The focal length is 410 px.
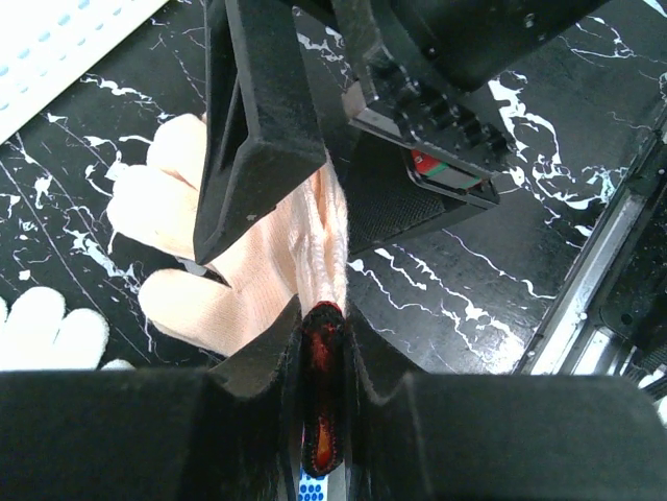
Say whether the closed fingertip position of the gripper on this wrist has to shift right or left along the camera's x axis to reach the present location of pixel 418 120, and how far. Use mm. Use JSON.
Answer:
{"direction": "right", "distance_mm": 25}

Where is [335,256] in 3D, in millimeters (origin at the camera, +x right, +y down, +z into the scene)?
(3, 1, 138)

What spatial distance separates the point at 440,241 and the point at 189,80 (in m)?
0.191

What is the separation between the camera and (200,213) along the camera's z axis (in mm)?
152

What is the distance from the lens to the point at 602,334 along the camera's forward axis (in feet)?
0.737

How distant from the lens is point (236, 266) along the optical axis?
0.209m

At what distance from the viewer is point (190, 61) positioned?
270 millimetres

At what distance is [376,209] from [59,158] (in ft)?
0.679

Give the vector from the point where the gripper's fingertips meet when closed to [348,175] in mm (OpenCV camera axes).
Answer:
(11, -55, 42)

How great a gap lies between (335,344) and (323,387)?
0.041ft

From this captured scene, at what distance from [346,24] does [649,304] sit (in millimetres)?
226

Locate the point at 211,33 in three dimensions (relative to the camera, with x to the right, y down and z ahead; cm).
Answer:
(-3.6, -6.9, 12.8)

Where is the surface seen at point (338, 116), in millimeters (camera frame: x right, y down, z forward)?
(8, -87, 258)

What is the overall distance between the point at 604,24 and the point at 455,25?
0.814 feet

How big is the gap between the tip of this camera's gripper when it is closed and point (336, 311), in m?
0.031

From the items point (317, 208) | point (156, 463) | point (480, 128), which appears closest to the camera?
point (156, 463)

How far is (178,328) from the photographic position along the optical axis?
0.209 metres

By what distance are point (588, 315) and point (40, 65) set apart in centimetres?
35.2

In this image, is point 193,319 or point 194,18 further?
point 194,18

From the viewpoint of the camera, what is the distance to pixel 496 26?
10.4 cm

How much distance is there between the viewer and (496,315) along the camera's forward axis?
22.7 cm

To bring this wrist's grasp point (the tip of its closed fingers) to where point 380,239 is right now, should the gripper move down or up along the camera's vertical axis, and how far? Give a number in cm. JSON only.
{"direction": "up", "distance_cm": 2.5}

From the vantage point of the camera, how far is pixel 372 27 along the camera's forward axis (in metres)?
0.096

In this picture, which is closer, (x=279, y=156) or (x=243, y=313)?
(x=279, y=156)

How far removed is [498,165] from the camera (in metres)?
0.140

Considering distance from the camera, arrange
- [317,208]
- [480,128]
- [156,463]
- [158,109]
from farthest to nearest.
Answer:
[158,109] > [317,208] > [480,128] > [156,463]

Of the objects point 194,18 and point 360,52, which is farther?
point 194,18
